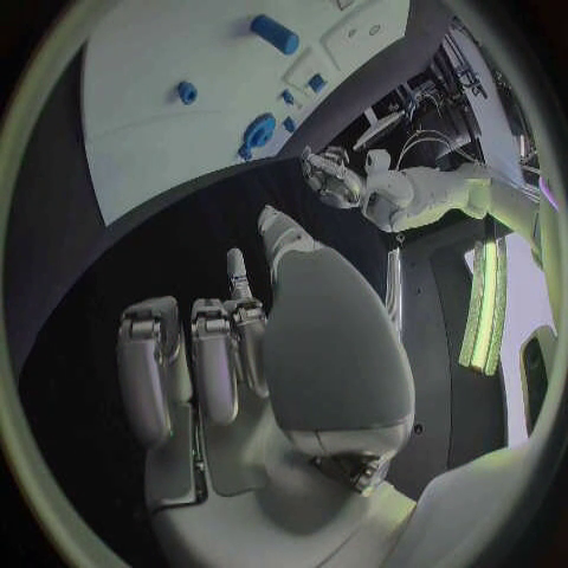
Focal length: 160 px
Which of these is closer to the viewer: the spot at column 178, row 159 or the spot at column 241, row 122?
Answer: It looks like the spot at column 178, row 159 is nearer.
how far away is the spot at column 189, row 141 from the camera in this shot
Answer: The spot at column 189, row 141 sits about 5.7 inches away.
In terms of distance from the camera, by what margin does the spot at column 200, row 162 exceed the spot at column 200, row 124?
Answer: About 2.4 inches.
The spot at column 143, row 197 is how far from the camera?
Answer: Roughly 5.9 inches.
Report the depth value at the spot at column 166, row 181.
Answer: Estimated at 6.6 inches.
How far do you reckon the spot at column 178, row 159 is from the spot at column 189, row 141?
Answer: ~1.0 inches
